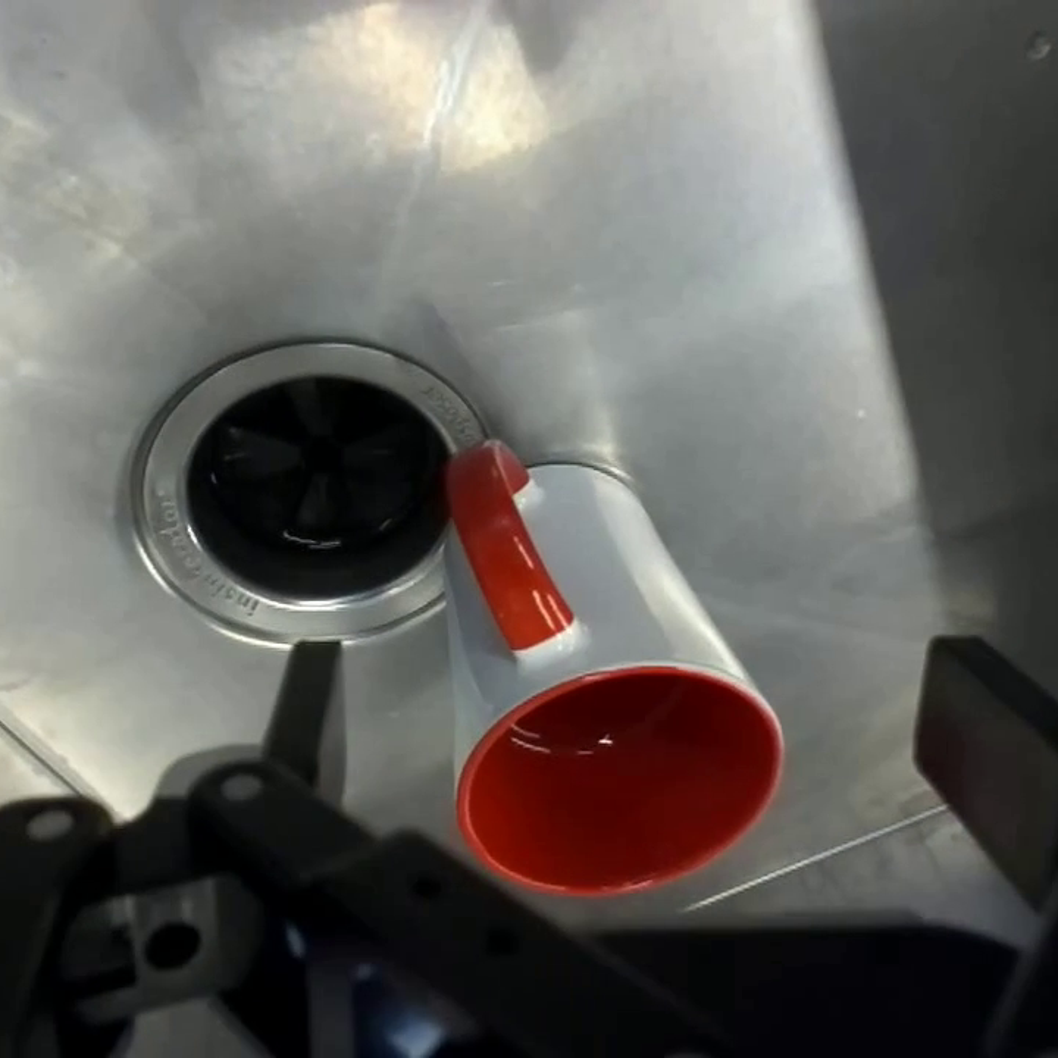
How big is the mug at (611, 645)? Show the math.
Real span ~ 12.6 cm
Edges: (602, 472), (625, 891)
Span in the image = sqrt((625 - 602)**2 + (891 - 472)**2) = 420 px
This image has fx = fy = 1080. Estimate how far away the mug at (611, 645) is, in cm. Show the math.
Distance from the camera = focal length * real span / span in the image = 1080 * 12.6 / 420 = 32.4 cm
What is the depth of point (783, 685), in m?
0.421
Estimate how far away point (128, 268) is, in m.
0.292
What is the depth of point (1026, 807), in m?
0.134
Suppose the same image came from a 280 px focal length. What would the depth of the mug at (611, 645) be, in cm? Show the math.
Distance from the camera = focal length * real span / span in the image = 280 * 12.6 / 420 = 8.4 cm
